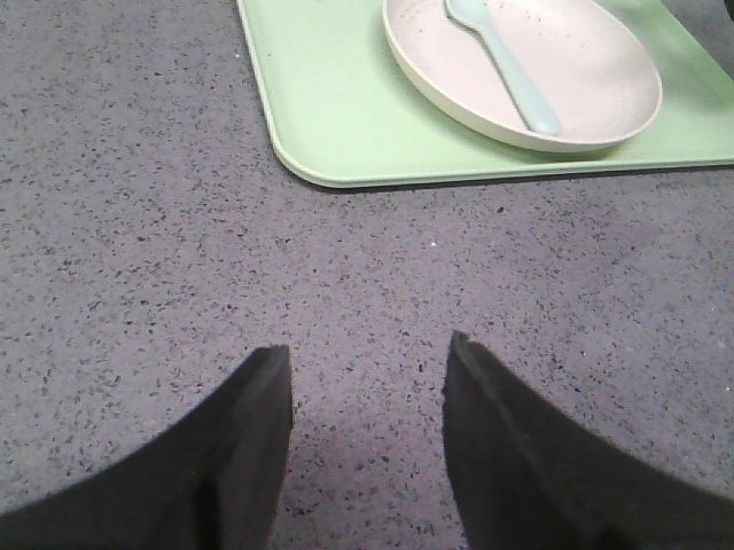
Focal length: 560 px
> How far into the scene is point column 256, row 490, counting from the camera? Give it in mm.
92 mm.
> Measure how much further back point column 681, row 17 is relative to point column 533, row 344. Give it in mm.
248 mm.
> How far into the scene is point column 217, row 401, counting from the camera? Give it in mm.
92 mm.
